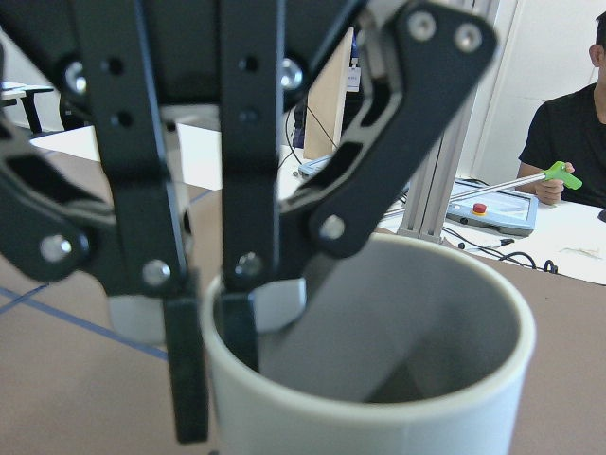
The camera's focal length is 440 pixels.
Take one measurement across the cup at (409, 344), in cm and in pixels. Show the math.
Real size ≈ 7.4 cm
Edge pixels: (205, 344), (533, 344)
Apparent size = 533 - 205 = 328 px
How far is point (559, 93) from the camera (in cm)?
218.4
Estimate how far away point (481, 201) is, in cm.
109.5
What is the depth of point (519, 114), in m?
2.29
